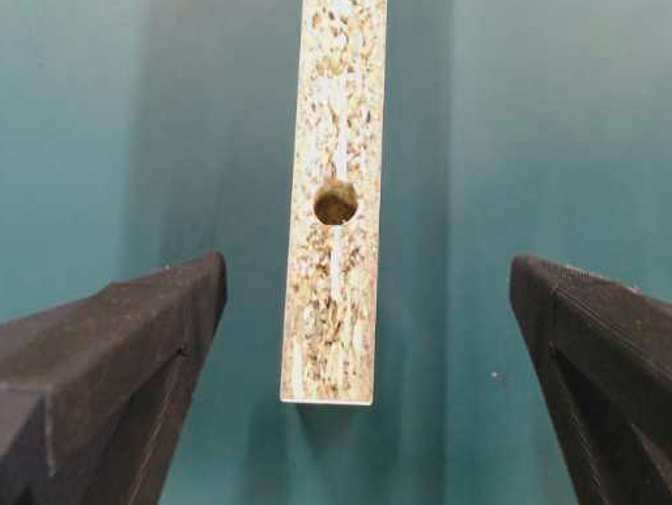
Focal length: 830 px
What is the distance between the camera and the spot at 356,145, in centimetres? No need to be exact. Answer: 14 cm
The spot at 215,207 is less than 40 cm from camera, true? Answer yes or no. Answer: yes
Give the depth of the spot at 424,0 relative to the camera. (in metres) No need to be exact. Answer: 0.20 m
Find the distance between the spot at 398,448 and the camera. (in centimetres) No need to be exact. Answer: 18 cm
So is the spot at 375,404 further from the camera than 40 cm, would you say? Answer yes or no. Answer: no
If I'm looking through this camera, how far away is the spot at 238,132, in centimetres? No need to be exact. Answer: 20 cm
